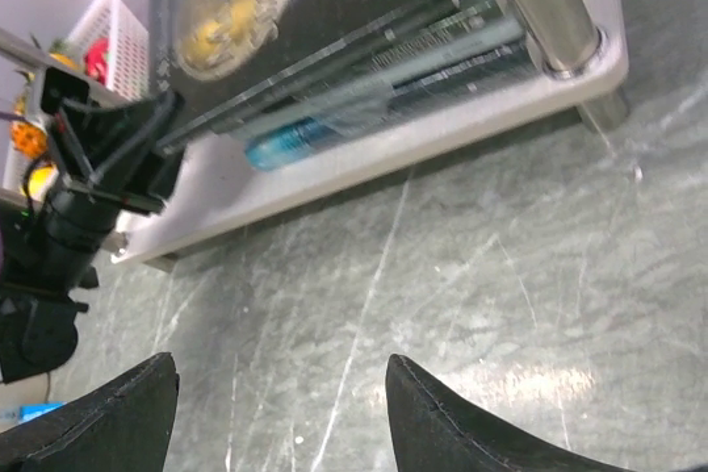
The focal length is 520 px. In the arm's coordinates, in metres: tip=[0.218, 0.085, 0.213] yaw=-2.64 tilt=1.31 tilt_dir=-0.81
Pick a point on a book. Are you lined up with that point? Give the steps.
Book: at (499, 69)
Going straight down, the gripper lands at: (548, 423)
Error right in the picture ~ 0.032 m, after correcting for the viewing angle (in raw pixels, the point is left of the landing spot)
Error up in the picture ~ 0.175 m
Picture right, in the arm's axes = (cos(yaw), sin(yaw)) = (cos(-2.64), sin(-2.64)) = (-0.877, -0.481)
Picture up, in the arm's axes = (-sin(yaw), cos(yaw)) = (0.481, -0.877)
Move = error right * picture right + error up * picture up = 0.032 * (-0.877, -0.481) + 0.175 * (0.481, -0.877) = (0.056, -0.169) m
Target = tip + move = (0.218, 0.085) + (0.056, -0.169) = (0.274, -0.084) m
Distance to move = sqrt(0.056**2 + (-0.169)**2) = 0.178 m
Lined up (within 0.02 m)? 0.178 >= 0.02, so no
